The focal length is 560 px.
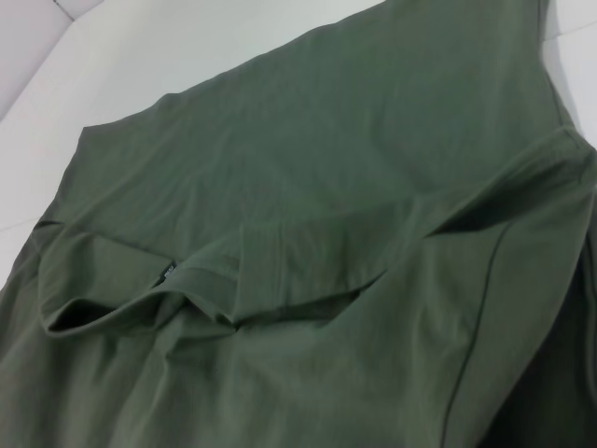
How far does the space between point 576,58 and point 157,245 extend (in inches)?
12.36

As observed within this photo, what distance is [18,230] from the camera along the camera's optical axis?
0.64 m

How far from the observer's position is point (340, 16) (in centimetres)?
52.1

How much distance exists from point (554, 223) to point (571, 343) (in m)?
0.06

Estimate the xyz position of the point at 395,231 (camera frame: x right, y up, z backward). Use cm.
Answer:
(5.1, -0.3, -31.2)

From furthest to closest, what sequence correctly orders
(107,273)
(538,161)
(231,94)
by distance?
(231,94) → (107,273) → (538,161)

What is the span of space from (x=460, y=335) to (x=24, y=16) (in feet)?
3.60

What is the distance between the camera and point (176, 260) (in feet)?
1.36

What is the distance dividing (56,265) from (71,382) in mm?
151

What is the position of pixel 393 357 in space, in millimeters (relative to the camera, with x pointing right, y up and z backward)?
(42, -60, -263)

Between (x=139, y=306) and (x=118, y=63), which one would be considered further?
(x=118, y=63)

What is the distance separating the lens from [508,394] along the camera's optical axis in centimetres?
22.8

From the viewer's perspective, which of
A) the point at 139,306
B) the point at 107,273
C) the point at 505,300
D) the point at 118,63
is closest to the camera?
the point at 505,300

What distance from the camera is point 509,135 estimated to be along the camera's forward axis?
0.31m

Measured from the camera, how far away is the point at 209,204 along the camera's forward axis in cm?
43.9

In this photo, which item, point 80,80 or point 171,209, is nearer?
point 171,209

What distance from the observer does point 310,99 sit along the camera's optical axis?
455 mm

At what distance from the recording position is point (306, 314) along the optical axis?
1.018 ft

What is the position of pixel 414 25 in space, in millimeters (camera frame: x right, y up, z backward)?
(85, 154, -437)

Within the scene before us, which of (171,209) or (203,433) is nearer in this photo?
(203,433)

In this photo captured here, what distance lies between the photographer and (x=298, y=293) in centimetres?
32.4

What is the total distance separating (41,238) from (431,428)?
464mm

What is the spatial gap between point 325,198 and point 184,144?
21.5cm
